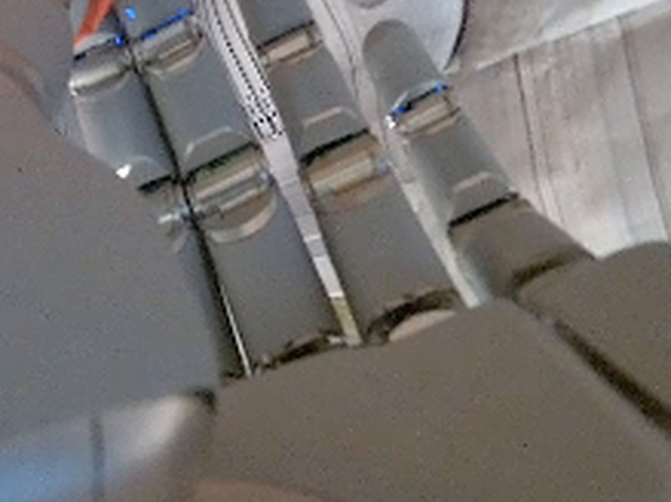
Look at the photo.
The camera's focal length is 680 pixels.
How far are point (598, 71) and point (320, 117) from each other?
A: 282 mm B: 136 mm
A: 282 mm
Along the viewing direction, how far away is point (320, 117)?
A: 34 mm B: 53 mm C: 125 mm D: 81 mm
C: 125 mm
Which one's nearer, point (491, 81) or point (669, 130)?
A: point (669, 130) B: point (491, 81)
A: point (669, 130)
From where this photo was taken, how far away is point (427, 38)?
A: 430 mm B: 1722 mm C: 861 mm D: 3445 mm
A: 430 mm
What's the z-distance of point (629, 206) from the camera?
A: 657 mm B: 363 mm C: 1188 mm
B: 363 mm
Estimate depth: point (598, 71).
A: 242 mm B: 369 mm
B: 369 mm
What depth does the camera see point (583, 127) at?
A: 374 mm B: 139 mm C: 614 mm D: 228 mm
A: 374 mm
